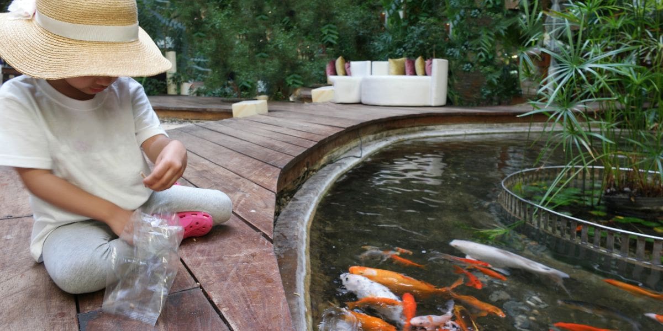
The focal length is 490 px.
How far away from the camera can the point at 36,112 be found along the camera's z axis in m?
1.12

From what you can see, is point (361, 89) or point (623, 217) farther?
point (361, 89)

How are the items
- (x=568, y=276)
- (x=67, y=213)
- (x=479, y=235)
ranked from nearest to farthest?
(x=67, y=213), (x=568, y=276), (x=479, y=235)

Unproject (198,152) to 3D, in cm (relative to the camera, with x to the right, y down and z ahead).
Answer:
(-78, -8, 287)

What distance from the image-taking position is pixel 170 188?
1459mm

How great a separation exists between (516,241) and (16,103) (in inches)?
77.5

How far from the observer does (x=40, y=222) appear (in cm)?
120

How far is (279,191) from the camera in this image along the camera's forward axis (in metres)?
2.57

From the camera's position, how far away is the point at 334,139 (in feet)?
12.4

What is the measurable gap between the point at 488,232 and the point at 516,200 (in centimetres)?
33

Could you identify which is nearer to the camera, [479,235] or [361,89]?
[479,235]

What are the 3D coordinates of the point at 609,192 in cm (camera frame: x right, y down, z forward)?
(147, 14, 261)

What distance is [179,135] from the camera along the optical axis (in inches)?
142

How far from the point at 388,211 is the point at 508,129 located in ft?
13.2

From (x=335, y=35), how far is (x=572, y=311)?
8975 mm

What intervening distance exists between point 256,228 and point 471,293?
0.76m

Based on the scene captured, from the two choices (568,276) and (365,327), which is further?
(568,276)

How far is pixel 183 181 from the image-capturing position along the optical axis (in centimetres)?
212

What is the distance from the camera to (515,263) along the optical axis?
1928 millimetres

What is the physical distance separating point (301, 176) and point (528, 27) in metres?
1.50

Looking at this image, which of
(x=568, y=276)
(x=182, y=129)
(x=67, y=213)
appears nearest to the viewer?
(x=67, y=213)

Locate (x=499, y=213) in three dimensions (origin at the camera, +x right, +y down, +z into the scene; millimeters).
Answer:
(896, 254, 2619)

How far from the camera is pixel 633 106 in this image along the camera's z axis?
7.86ft
